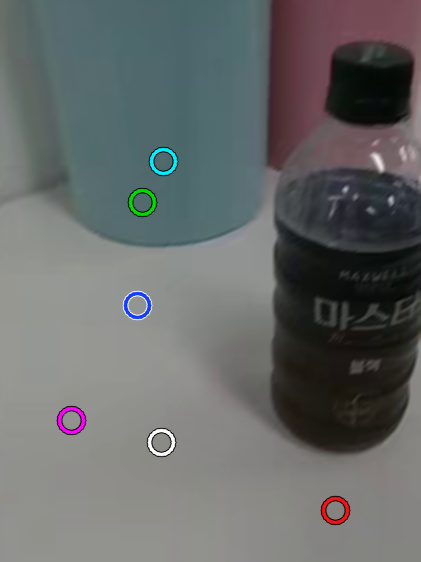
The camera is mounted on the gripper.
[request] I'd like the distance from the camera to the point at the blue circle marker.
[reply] About 16.5 inches
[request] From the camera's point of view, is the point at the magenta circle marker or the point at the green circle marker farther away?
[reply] The point at the green circle marker
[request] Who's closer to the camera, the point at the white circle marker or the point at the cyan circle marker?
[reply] The point at the white circle marker
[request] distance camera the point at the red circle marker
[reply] About 11.3 inches
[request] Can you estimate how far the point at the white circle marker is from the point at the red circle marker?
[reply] About 3.5 inches
